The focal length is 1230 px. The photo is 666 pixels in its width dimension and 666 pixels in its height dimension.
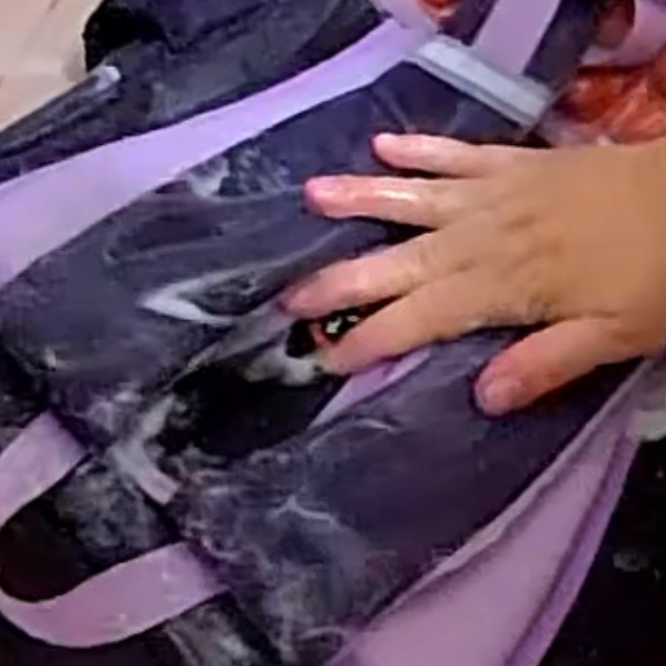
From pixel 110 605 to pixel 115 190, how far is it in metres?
0.158

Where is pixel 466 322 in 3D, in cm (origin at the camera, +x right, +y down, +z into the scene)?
(4.9, -0.4, 45.9)

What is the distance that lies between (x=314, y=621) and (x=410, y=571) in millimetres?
35

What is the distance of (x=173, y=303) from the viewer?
0.422m

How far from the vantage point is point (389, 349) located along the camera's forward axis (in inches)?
18.20

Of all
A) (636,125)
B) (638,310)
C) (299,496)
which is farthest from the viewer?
(636,125)

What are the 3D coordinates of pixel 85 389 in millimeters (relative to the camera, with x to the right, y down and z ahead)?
(-81, 18, 406)

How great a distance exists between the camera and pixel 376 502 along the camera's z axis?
40.2 cm

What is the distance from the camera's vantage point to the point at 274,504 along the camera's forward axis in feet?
1.297

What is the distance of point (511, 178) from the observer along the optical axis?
472 mm

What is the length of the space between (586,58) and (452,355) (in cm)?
17.1

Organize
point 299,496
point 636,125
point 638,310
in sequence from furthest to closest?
point 636,125 > point 638,310 > point 299,496

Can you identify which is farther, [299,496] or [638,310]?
[638,310]

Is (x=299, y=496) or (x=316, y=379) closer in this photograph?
(x=299, y=496)

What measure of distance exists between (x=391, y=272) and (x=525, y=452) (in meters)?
0.085

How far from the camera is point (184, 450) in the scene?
0.425 m

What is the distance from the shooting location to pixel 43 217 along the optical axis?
0.445m

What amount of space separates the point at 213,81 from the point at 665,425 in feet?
0.763

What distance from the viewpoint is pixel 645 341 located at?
444 millimetres

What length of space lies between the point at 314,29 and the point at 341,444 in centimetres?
21.4

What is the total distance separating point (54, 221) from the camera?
1.459 ft

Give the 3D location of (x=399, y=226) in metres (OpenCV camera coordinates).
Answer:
(0.025, -0.041, 0.473)
